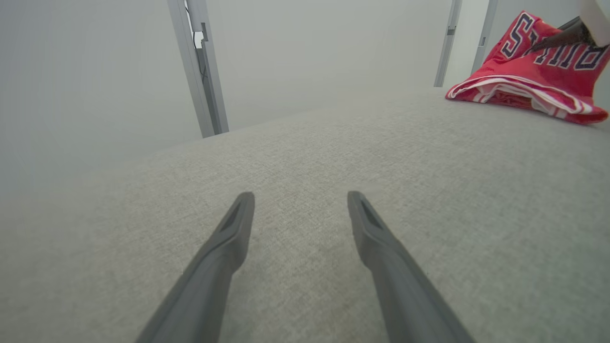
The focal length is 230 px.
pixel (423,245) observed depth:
11.3 cm
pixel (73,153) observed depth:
43.5 cm
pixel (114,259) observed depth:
11.4 cm
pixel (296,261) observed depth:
10.8 cm
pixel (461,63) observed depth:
99.2 cm
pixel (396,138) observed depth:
22.3 cm
